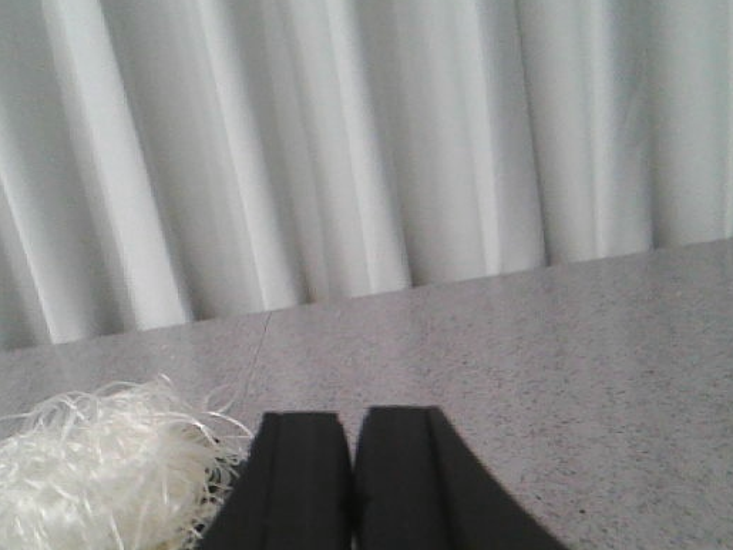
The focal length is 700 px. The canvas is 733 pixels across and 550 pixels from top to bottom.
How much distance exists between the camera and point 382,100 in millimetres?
778

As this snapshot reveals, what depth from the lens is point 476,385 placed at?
0.588 m

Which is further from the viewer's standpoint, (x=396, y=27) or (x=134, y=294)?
(x=134, y=294)

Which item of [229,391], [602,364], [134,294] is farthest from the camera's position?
[134,294]

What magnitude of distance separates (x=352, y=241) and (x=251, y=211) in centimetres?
12.5

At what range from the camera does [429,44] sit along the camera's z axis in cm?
75.9

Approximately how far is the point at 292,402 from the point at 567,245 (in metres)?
0.403

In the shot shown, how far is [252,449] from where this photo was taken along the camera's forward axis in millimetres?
95

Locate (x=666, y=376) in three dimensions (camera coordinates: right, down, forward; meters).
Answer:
(0.232, 0.079, 0.559)

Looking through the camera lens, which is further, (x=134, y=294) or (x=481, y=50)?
(x=134, y=294)

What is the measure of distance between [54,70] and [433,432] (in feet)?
2.583

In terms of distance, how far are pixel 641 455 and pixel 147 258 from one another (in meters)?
0.581

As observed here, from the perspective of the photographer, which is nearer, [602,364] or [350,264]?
[602,364]

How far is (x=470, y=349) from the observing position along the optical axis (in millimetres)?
651

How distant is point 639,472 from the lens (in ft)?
1.501

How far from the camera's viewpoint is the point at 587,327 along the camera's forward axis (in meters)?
0.658

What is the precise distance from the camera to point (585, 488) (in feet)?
1.478

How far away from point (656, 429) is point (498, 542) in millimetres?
468

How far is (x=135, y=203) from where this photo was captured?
2.625 ft

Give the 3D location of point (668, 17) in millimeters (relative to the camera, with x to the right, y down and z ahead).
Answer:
(316, -270, 757)

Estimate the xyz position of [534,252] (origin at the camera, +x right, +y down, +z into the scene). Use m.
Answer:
(0.197, -0.026, 0.833)

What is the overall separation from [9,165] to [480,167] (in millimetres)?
529

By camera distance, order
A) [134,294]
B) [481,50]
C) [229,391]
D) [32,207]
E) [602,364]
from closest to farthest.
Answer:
1. [602,364]
2. [229,391]
3. [481,50]
4. [32,207]
5. [134,294]
